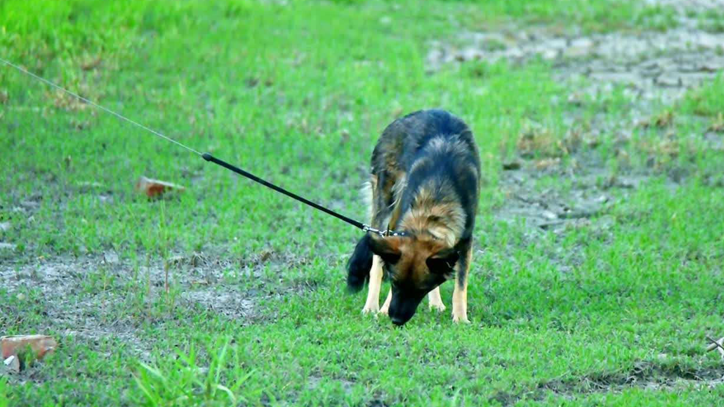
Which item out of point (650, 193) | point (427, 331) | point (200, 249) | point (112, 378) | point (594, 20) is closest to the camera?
point (112, 378)

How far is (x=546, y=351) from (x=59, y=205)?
651cm

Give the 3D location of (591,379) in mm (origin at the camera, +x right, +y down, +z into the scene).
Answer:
(1423, 1087, 12253)

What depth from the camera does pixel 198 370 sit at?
10983 mm

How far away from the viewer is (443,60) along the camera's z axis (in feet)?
95.7

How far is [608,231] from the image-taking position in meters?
18.1

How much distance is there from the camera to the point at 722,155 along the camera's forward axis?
71.5 feet

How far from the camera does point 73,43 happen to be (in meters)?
26.1

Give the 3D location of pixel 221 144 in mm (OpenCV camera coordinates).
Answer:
(-1508, -634, 21278)

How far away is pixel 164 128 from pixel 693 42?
12.1 metres

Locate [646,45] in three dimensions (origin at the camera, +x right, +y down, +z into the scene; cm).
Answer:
(447, -249, 3106)

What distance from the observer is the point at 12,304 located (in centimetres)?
1346

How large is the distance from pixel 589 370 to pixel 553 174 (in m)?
8.90

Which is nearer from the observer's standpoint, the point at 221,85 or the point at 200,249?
the point at 200,249

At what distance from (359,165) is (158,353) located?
9.28 metres

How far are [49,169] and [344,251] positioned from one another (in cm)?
380

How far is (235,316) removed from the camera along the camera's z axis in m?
13.9

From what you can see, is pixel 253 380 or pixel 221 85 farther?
pixel 221 85

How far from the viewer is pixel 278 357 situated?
12.1 m

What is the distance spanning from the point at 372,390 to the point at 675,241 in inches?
267

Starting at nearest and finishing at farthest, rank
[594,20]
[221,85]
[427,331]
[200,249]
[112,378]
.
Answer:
[112,378], [427,331], [200,249], [221,85], [594,20]

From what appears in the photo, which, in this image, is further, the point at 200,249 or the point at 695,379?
the point at 200,249

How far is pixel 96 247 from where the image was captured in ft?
52.6
